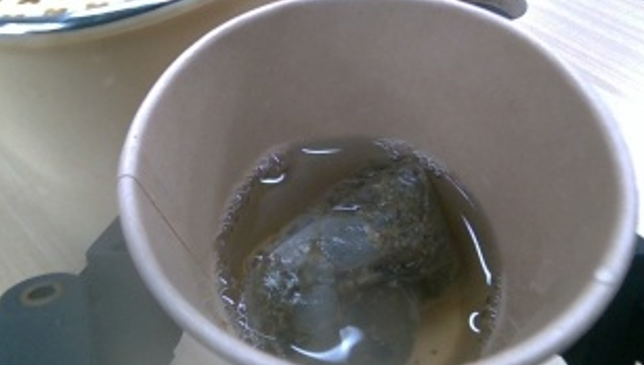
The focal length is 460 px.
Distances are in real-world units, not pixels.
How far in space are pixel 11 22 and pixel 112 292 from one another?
53mm

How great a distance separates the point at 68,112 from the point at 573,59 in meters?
0.287

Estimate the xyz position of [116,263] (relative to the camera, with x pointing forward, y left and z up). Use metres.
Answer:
(0.069, 0.032, -0.012)

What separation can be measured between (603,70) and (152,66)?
285mm

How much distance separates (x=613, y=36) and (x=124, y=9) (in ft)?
1.051

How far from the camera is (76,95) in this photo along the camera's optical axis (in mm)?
94

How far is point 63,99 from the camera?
0.095 metres

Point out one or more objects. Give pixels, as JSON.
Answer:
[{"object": "wet tea bag", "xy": [347, 263]}]

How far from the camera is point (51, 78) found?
9.0 cm

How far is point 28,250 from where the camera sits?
0.192 metres

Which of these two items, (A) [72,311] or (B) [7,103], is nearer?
(A) [72,311]

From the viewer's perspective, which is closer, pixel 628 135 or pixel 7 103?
pixel 7 103

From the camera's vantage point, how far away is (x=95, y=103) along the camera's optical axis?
9.7cm

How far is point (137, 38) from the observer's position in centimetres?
8.6

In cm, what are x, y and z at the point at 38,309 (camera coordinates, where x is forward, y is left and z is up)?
(6.0, 3.8, -1.7)

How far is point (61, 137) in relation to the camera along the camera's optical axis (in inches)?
4.24

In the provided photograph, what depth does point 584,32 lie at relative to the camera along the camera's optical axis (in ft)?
0.984

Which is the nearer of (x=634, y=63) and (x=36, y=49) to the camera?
(x=36, y=49)
